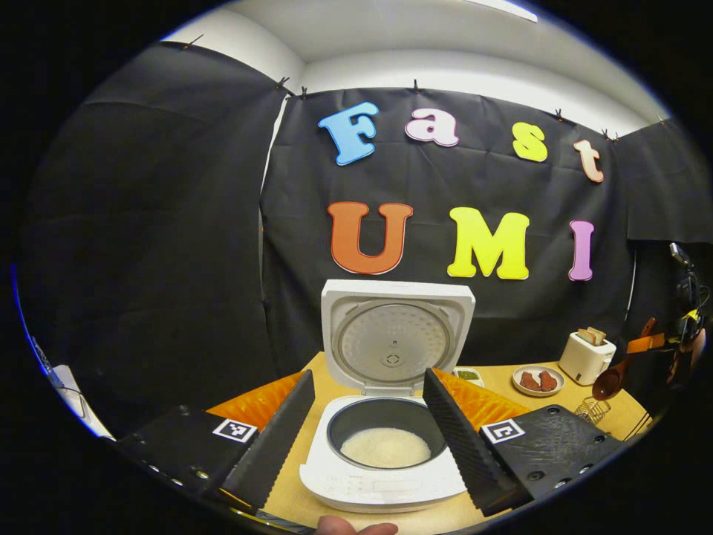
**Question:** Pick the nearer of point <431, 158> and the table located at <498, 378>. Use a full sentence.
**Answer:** Depth-wise, of point <431, 158> and the table located at <498, 378>, the nearer is the table located at <498, 378>.

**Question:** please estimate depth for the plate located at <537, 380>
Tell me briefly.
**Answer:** The plate located at <537, 380> sits 0.502 metres from the camera.

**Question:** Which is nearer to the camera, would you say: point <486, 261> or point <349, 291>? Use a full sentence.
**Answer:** Of point <349, 291> and point <486, 261>, the one nearer the lens is point <349, 291>.

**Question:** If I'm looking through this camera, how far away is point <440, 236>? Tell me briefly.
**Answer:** The distance from the camera to point <440, 236> is 0.832 metres.

